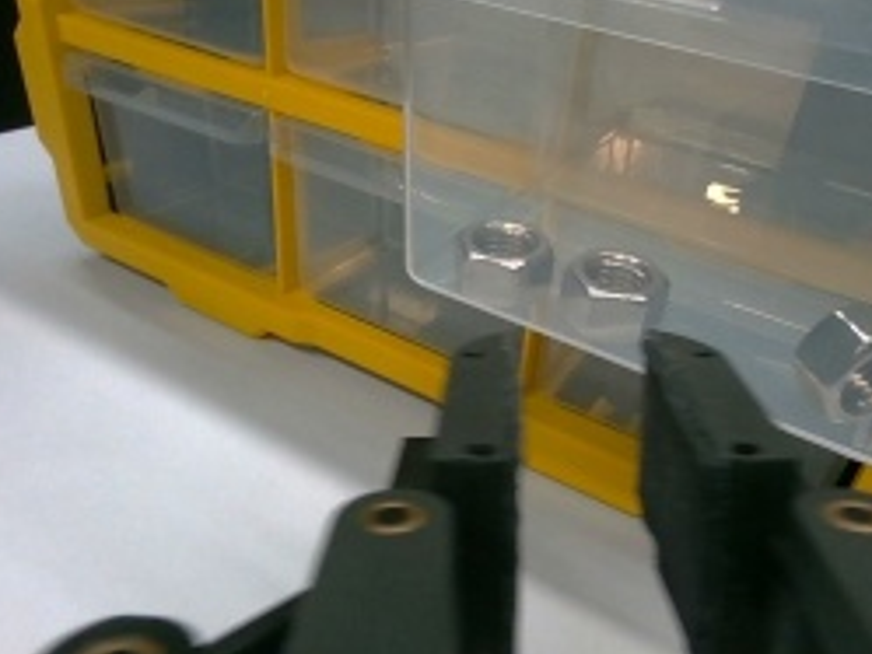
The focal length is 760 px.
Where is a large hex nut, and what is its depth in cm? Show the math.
Location: (506, 257)
Endpoints: (506, 222), (506, 309)
Size in pixels = 309 − 222 = 87 px
Physical size ≈ 2.0 cm
Distance from the camera = focal length × physical size / size in pixels = 760 × 2.0 / 87 = 17.5 cm
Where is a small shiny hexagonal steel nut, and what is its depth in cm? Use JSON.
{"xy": [859, 361], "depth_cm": 14.1}
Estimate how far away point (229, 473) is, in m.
0.28
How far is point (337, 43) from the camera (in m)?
0.27
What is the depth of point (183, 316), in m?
0.36
